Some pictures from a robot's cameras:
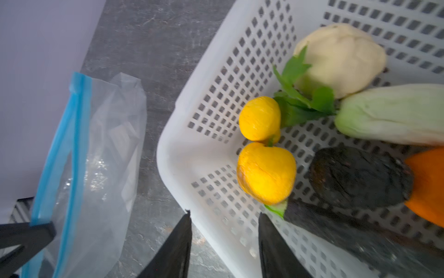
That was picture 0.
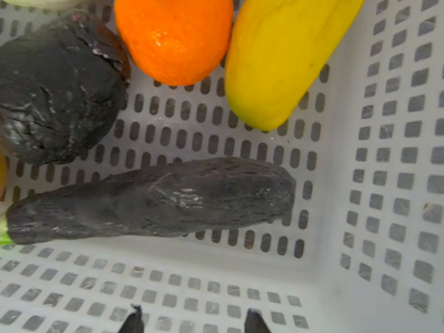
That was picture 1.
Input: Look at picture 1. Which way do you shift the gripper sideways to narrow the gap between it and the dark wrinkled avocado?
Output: left
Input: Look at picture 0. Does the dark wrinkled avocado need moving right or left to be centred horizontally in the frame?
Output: left
